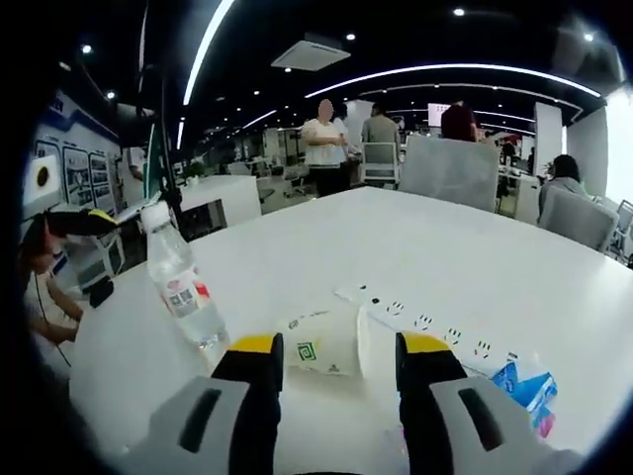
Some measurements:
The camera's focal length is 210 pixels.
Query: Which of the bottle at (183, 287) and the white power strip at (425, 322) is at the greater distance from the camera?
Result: white power strip
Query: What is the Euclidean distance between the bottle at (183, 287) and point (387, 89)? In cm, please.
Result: 623.1
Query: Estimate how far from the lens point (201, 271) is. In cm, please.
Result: 37.7
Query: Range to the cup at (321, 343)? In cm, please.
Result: 15.8
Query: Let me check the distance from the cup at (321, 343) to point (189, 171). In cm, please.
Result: 377.7
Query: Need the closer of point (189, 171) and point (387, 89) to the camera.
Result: point (189, 171)
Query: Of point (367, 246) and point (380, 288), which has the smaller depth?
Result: point (380, 288)
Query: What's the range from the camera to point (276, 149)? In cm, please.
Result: 485.1
